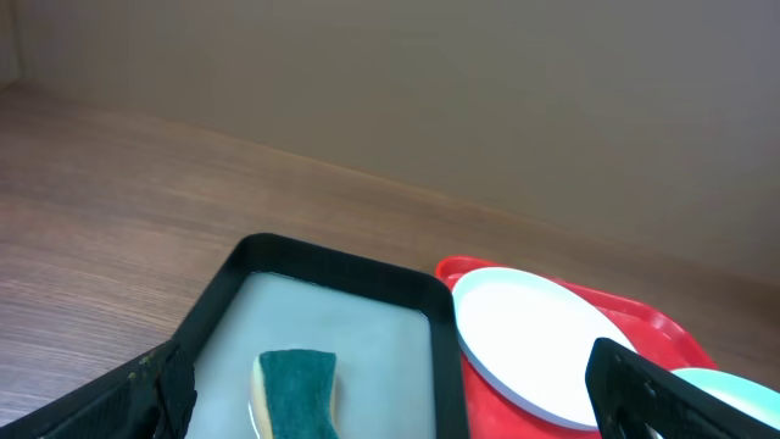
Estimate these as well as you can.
Q1. As pictured, are the gripper fingers to the right or the left of the plate seen at (x=531, y=327)?
1: left 2: right
A1. 1

Q2. Quick one: in the image, is the plate seen at (x=531, y=327) right of the sponge or left of it?
1: right 2: left
A2. 1

Q3. Seen from the camera, does the plate seen at (x=531, y=327) appear farther or closer than the sponge?
1: farther 2: closer
A3. 1

